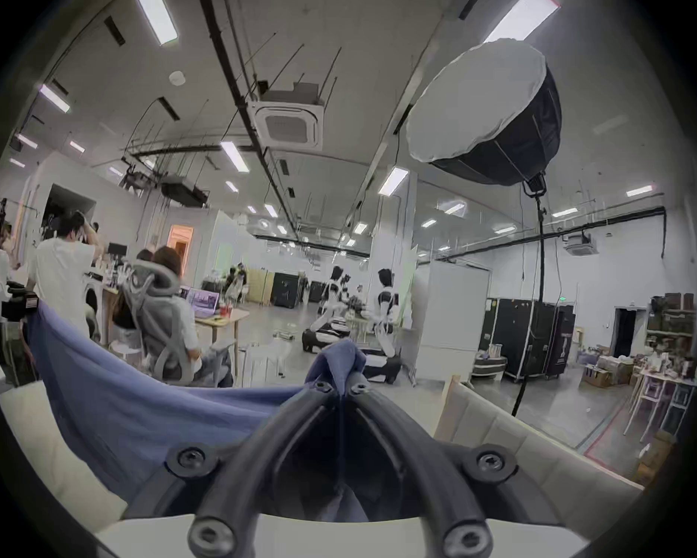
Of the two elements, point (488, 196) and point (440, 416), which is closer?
point (440, 416)

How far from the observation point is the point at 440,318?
2.75 m

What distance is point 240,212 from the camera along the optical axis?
23.407 ft

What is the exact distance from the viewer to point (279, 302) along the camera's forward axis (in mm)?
6833

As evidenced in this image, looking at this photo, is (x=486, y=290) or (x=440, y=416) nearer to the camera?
(x=440, y=416)

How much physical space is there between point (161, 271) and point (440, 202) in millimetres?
7289

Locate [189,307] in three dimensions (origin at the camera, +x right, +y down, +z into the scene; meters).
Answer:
(-0.797, 0.142, 0.862)

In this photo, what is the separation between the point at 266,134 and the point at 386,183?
2.44 m

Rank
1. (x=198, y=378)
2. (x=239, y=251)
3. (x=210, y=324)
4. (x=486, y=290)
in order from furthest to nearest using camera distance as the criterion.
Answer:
(x=239, y=251), (x=486, y=290), (x=210, y=324), (x=198, y=378)

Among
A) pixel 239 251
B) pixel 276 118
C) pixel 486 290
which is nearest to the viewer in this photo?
pixel 276 118

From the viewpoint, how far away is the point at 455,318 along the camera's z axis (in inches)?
107.76

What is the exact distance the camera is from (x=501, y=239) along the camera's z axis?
6.25 metres

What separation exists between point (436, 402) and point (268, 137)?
432.5 centimetres

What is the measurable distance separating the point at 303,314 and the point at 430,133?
633.7cm

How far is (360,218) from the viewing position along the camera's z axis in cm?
735.3

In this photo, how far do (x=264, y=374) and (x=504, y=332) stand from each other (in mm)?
4029

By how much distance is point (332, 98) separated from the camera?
336.4cm

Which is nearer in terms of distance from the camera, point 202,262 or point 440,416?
point 440,416

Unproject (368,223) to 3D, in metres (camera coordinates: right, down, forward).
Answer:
(0.722, -1.957, 7.276)

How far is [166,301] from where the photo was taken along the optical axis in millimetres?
744

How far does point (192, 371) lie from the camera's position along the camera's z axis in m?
0.91

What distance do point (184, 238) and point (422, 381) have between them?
289.42 inches

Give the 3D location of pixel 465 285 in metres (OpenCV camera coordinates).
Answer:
(1.687, 0.089, 2.747)
